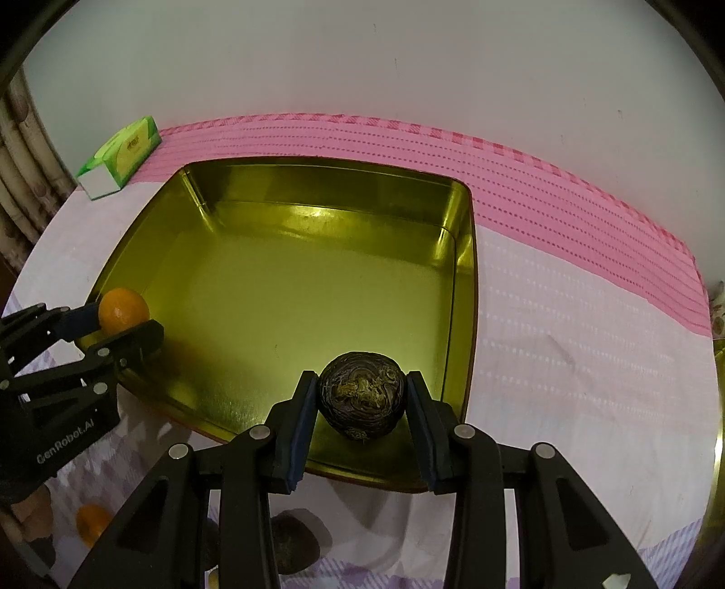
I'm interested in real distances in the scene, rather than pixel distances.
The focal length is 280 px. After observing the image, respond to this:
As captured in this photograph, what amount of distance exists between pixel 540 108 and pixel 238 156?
355mm

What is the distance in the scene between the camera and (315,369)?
156 millimetres

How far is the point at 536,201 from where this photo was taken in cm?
22.4

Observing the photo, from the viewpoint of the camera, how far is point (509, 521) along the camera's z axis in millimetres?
108

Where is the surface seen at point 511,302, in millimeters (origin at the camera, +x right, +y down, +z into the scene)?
(105, -4, 174)

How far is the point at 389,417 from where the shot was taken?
3.95 inches

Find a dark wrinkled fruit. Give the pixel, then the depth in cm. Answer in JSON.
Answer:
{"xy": [361, 399], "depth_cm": 10.0}

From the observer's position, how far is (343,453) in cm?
13.3

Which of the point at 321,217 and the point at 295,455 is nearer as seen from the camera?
the point at 295,455

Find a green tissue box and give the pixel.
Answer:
(122, 156)

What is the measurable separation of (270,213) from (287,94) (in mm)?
219

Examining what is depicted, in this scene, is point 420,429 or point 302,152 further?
point 302,152

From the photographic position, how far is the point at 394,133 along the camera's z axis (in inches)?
10.74

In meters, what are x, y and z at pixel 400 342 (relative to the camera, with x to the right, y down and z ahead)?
(0.024, 0.021, 0.163)

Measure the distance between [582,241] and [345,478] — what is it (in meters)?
0.28

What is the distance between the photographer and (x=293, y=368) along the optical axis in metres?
0.16

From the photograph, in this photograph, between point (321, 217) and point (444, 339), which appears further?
point (321, 217)

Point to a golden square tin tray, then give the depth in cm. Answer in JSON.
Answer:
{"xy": [316, 181], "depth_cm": 18.9}

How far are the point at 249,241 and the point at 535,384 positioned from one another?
228mm

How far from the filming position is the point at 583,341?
158 mm
